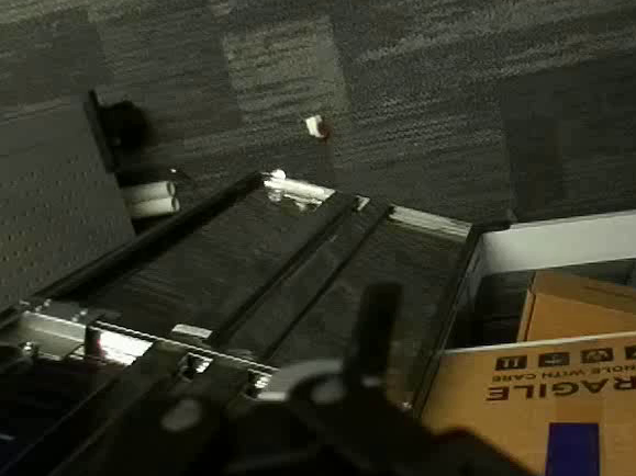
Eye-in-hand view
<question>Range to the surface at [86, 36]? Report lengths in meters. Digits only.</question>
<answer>1.92</answer>
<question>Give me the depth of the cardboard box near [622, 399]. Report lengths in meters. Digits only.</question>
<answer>0.82</answer>
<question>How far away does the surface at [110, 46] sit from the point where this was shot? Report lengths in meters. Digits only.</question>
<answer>1.91</answer>
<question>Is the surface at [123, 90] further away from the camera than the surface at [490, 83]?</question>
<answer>yes</answer>
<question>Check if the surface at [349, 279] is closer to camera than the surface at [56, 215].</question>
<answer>yes</answer>
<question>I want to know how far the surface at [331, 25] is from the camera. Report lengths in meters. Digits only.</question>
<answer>1.73</answer>
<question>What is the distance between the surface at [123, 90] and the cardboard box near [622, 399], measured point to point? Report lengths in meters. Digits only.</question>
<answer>1.43</answer>
